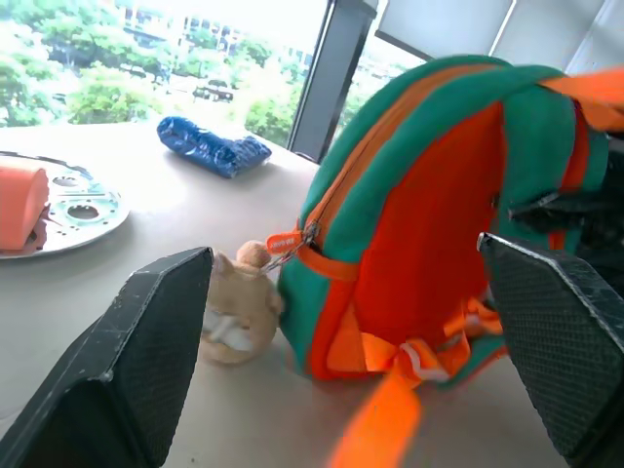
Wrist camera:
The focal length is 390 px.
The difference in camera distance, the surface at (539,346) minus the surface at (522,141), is -119 mm.
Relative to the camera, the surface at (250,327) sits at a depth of 259 mm.
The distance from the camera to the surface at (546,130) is 190 mm.
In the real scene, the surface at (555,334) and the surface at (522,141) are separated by 154 mm, point to point.
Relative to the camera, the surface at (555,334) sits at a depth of 71 mm.
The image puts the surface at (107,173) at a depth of 508 mm.
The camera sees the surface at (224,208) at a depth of 524 mm.
